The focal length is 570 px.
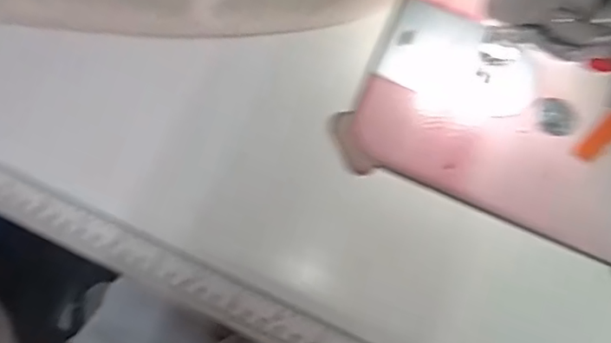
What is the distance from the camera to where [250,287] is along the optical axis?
32.6 centimetres

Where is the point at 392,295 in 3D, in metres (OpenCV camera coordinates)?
(0.048, 0.069, 0.334)

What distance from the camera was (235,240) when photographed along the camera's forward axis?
13.01 inches

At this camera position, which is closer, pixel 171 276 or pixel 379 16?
pixel 171 276

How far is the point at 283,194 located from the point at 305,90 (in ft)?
0.218

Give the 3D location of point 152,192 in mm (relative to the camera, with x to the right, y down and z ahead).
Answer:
(-92, 12, 334)

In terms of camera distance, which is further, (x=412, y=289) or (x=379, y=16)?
(x=379, y=16)

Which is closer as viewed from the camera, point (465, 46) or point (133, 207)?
point (133, 207)

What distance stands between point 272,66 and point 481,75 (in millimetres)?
132

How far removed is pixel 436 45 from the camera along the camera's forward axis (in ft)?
1.208

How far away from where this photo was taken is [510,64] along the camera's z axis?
0.362 m

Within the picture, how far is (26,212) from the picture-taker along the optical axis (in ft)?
1.096

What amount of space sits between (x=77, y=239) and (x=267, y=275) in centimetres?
11.6

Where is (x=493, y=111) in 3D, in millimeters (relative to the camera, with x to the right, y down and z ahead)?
(115, -38, 358)

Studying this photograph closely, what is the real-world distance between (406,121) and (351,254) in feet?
0.284

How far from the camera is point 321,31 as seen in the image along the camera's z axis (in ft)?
1.192

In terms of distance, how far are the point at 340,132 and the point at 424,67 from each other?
71mm

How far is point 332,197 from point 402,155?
0.050 m

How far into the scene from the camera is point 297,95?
0.350 metres

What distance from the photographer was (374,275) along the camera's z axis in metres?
0.336

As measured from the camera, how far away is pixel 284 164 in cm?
34.2
